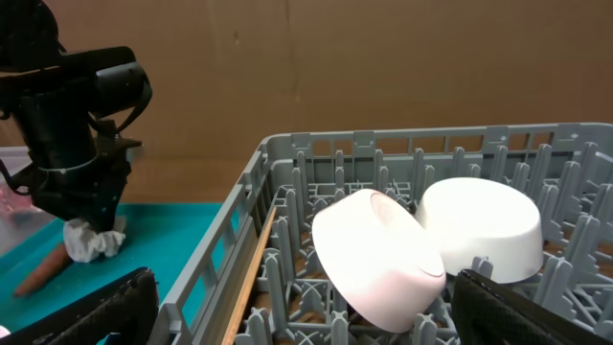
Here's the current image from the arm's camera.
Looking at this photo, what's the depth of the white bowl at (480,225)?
25.1 cm.
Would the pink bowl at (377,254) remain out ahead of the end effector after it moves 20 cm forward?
No.
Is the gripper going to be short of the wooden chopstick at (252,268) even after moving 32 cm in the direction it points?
No.
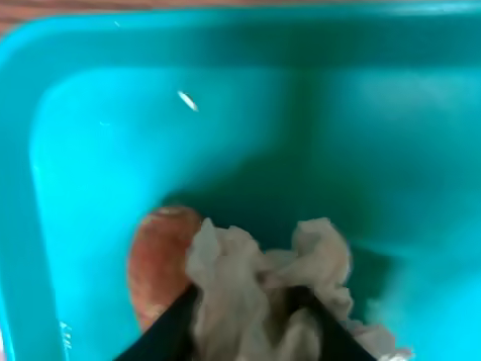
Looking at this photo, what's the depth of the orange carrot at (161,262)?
10.0 cm.
